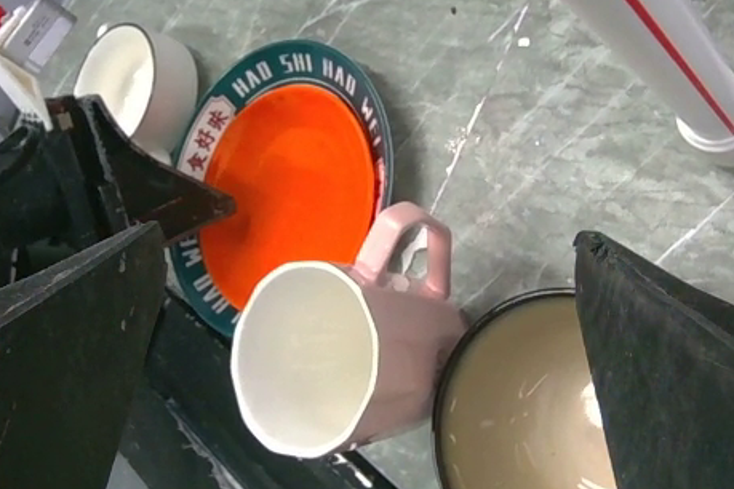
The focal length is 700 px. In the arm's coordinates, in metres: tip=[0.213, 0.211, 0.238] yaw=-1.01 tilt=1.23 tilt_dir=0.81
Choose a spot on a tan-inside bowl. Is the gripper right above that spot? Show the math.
Tan-inside bowl: pixel (517, 432)
Where the gripper would land: (660, 304)
Offset right in the image ≈ -0.061 m
Offset up in the image ≈ -0.057 m
Image right, in the arm's axes = (cos(yaw), sin(yaw)) = (cos(-1.01), sin(-1.01)) = (0.532, -0.847)
Image up, in the arm's axes = (-sin(yaw), cos(yaw)) = (0.847, 0.532)
Move = offset right × image right + offset up × image up = -0.061 × (0.532, -0.847) + (-0.057) × (0.847, 0.532) = (-0.081, 0.021) m
Target = tip + move = (0.213, 0.211) + (-0.081, 0.021) = (0.132, 0.232) m
Length of the move = √((-0.081)² + 0.021²) = 0.084 m
Lined up (within 0.02 m)? 0.084 ≥ 0.02, so no
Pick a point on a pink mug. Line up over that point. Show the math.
Pink mug: pixel (341, 366)
Where the gripper would land: (660, 304)
Offset right in the image ≈ -0.129 m
Offset up in the image ≈ -0.029 m
Image right, in the arm's axes = (cos(yaw), sin(yaw)) = (cos(-1.01), sin(-1.01)) = (0.532, -0.847)
Image up, in the arm's axes = (-sin(yaw), cos(yaw)) = (0.847, 0.532)
Move = offset right × image right + offset up × image up = -0.129 × (0.532, -0.847) + (-0.029) × (0.847, 0.532) = (-0.093, 0.094) m
Target = tip + move = (0.213, 0.211) + (-0.093, 0.094) = (0.120, 0.305) m
Length of the move = √((-0.093)² + 0.094²) = 0.132 m
Lined up before moving (within 0.02 m)? 0.132 ≥ 0.02, so no
